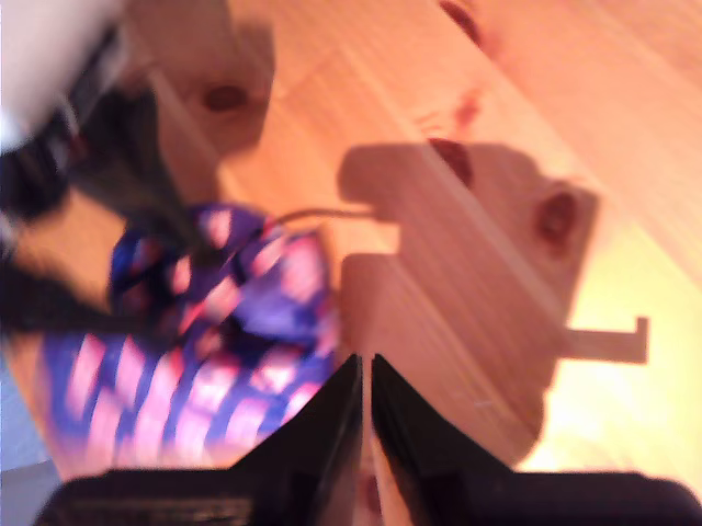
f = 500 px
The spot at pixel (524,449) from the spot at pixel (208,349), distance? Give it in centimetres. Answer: 15.3 centimetres
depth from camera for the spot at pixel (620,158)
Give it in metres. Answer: 0.226 metres
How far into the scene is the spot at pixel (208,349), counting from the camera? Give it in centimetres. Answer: 24.2 centimetres
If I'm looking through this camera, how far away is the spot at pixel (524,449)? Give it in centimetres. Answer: 22.3 centimetres
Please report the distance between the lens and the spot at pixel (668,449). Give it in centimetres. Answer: 20.9 centimetres
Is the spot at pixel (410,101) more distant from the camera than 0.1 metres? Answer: yes
